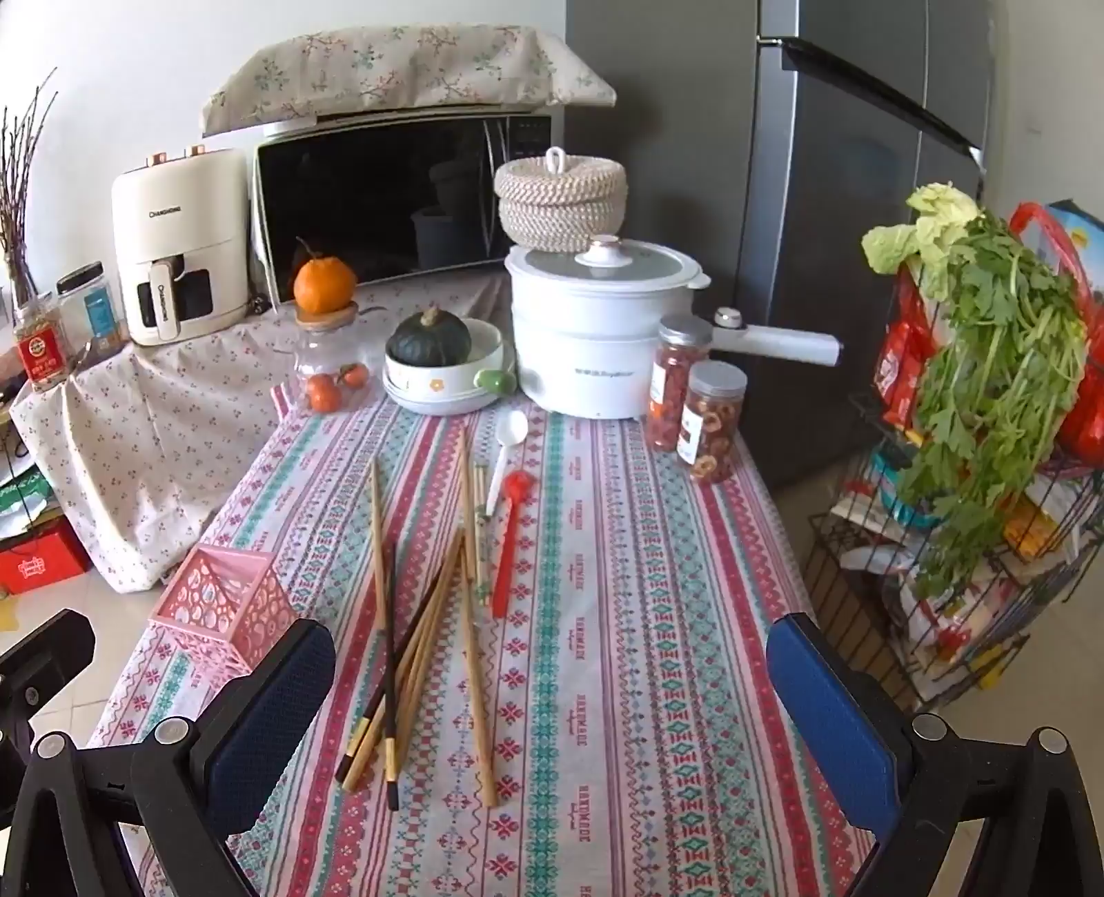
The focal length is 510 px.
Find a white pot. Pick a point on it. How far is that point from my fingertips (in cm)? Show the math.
Where the fingertips would meet: at (558, 604), depth ≈ 12.9 cm
White pot: at (588, 312), depth ≈ 52.7 cm
Ahead = object depth − fingertip depth = 52.7 − 12.9 = 39.8 cm
Right of the fingertips ≈ 3.5 cm
Down from the fingertips ≈ -19.7 cm
Total distance = √(ahead² + right² + down²) = √(39.8² + 3.5² + (-19.7)²) = 44.5 cm
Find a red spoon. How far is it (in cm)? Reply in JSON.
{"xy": [519, 484], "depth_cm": 52.6}
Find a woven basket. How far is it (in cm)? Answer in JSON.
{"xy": [557, 201], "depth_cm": 54.0}
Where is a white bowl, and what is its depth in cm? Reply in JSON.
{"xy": [423, 384], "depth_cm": 58.9}
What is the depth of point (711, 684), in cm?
34.2
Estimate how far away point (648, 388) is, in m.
0.590
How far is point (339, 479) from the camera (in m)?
0.529
